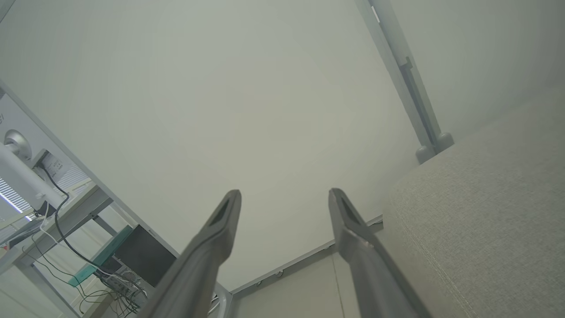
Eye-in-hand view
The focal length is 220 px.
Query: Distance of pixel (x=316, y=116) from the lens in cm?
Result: I'd estimate 65.6 centimetres.
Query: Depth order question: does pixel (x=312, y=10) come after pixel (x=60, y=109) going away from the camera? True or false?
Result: false
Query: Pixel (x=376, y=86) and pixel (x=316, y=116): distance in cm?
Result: roughly 19.1 centimetres
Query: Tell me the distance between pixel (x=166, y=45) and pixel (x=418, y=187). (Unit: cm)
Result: Straight line: 70.6 centimetres.
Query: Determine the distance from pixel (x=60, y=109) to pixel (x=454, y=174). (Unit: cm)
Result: That's roughly 104.2 centimetres.
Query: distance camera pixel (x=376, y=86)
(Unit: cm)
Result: Roughly 62.2 centimetres from the viewpoint.
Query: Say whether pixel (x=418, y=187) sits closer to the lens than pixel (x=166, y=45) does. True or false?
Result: true
